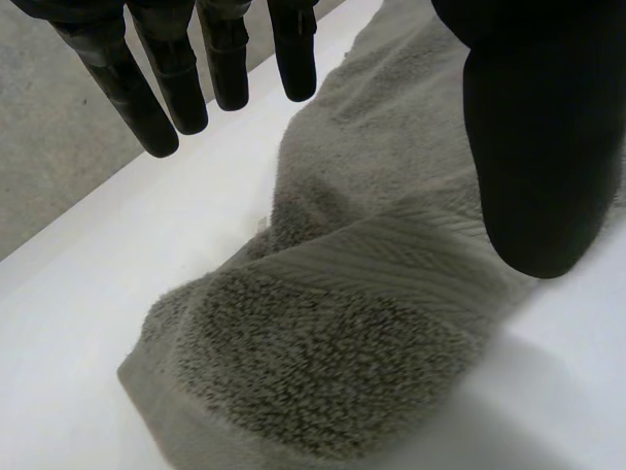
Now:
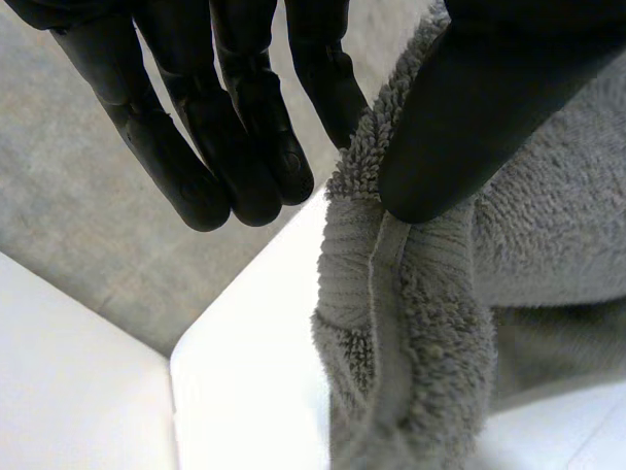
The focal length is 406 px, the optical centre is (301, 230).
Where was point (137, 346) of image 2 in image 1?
out of view
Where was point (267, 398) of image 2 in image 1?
out of view
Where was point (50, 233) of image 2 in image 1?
out of view
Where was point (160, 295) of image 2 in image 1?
out of view
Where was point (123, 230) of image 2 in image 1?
out of view
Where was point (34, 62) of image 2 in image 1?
out of view
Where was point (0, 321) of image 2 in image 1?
out of view
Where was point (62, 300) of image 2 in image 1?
out of view
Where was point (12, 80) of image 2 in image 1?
out of view
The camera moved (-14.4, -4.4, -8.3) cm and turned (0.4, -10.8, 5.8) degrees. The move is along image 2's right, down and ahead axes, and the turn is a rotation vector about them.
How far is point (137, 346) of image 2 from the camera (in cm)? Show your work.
Match in image 1: out of view, so can't triangulate
Estimated depth ~ 64.4 cm
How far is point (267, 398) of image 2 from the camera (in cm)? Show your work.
Match in image 1: out of view, so can't triangulate
Estimated depth ~ 45.0 cm
